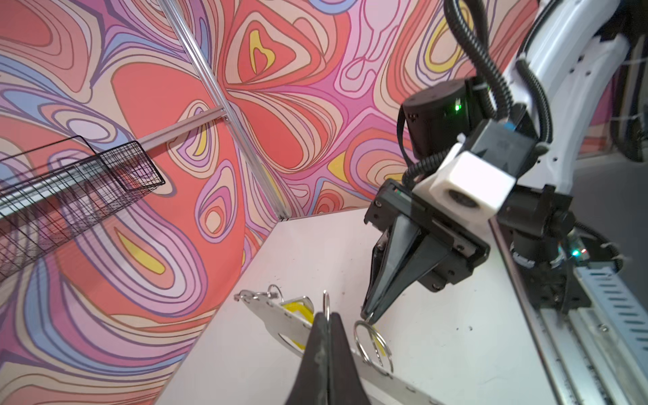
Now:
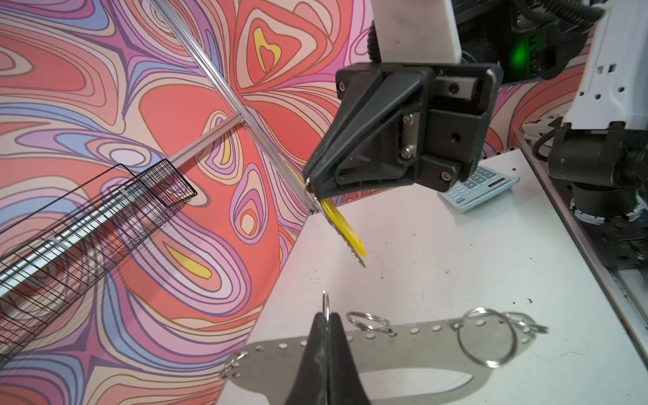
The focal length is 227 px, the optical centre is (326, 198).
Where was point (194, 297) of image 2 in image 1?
[141, 292]
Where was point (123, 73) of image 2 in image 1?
[99, 40]
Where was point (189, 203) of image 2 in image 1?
[154, 191]
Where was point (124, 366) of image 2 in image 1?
[42, 364]
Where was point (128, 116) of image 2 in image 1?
[97, 86]
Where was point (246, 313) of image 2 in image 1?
[197, 316]
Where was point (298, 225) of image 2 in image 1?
[266, 230]
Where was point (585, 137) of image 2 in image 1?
[526, 192]
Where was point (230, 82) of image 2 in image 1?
[217, 75]
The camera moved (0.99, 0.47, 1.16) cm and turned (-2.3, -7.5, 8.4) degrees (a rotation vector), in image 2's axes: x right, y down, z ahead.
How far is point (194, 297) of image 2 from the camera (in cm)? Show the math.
In image 1: (141, 292)
Lens distortion: small, but non-square pixels can throw off triangulation
Depth ≈ 59.7 cm
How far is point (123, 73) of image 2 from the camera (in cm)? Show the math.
In image 1: (99, 40)
Lens distortion: small, but non-square pixels can throw off triangulation
Depth ≈ 60.1 cm
